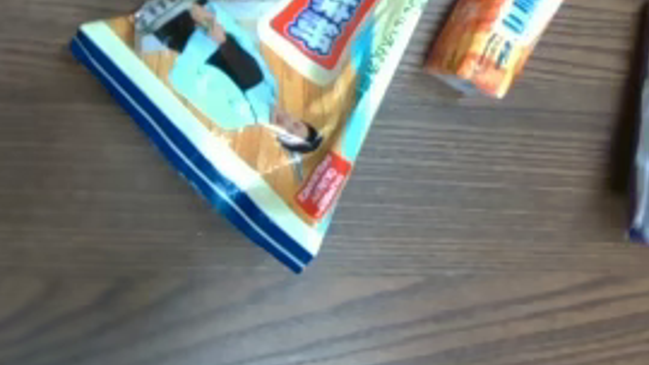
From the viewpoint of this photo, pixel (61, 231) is 37.6 centimetres away.
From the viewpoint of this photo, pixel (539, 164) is 41.0 centimetres away.
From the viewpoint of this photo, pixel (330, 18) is 34.8 centimetres away.
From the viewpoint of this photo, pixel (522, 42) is 35.0 centimetres away.
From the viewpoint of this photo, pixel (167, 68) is 32.4 centimetres away.
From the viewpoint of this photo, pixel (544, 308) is 42.3 centimetres away.
